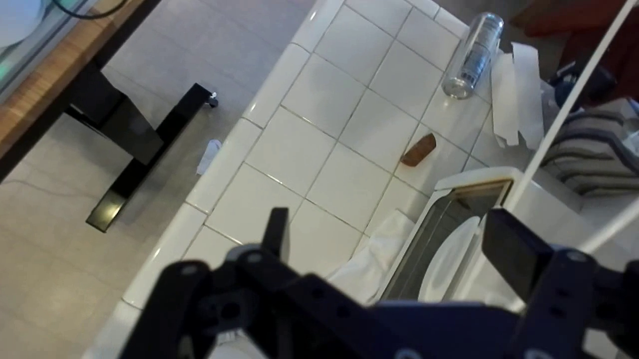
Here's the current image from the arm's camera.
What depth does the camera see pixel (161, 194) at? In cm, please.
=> 143.1cm.
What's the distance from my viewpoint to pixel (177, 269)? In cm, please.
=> 10.6cm.
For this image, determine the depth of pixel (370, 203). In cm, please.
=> 60.6cm.
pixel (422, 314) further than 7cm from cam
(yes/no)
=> Yes.
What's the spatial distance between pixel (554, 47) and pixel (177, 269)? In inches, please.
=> 87.1in.
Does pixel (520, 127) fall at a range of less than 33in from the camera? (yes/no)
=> Yes.
